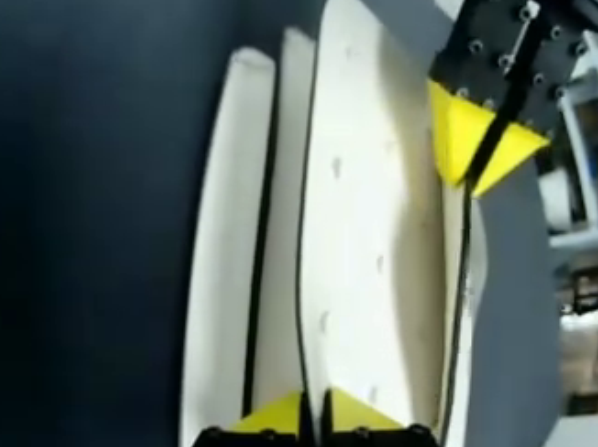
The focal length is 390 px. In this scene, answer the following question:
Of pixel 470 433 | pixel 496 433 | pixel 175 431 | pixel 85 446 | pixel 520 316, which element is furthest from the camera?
pixel 520 316

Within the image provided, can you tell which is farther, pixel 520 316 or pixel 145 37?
pixel 520 316

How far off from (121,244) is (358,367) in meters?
0.09

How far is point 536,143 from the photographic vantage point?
142 millimetres

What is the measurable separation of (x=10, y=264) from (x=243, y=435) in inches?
3.51

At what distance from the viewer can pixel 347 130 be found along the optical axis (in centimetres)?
14.5

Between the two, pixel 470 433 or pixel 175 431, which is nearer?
pixel 175 431

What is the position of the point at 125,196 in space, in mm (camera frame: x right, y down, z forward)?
(-63, -10, 132)

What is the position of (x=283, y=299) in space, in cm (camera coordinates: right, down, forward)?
(-0.6, 2.8, 14.3)

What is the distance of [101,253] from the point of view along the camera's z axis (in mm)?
122

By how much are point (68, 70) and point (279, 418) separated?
141 mm

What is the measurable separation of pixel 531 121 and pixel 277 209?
0.371ft

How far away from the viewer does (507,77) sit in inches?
5.18

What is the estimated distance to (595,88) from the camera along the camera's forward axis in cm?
205.8

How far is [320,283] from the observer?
0.401 ft

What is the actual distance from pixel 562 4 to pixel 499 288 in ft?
1.00

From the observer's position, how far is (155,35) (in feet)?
0.49

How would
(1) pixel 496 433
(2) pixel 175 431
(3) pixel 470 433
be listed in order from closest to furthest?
1. (2) pixel 175 431
2. (3) pixel 470 433
3. (1) pixel 496 433

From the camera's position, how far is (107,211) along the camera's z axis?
0.414 feet

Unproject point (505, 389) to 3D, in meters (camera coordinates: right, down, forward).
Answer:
(0.210, 0.168, 0.332)

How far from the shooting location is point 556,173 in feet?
6.74

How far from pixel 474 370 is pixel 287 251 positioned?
0.23 meters

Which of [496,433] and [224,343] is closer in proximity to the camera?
[224,343]
